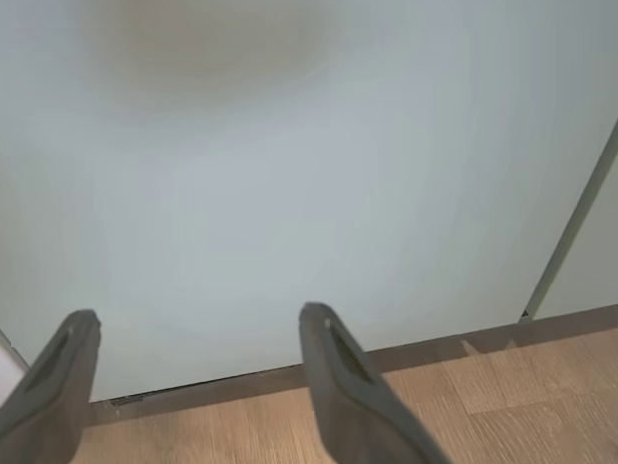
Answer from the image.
please estimate depth for the spot at pixel (400, 38)
Give it in centimeters. Leave out the unit.
Answer: 25.3
please estimate depth for the spot at pixel (146, 217)
Give it in centimeters. Leave out the unit.
Answer: 28.1
please estimate depth for the spot at pixel (610, 253)
Give it in centimeters. Leave out the unit.
Answer: 43.1
please estimate depth for the spot at pixel (6, 274)
Give it in centimeters. Leave out the unit.
Answer: 28.1
please estimate depth for the spot at pixel (265, 421)
Give it in centimeters. Leave out the unit.
Answer: 48.9
